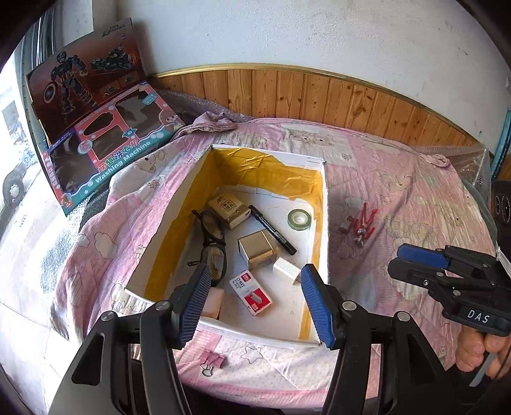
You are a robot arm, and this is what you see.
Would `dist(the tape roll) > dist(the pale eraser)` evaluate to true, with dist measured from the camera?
yes
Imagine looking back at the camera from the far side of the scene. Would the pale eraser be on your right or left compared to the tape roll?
right
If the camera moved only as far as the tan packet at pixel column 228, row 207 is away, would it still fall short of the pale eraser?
no
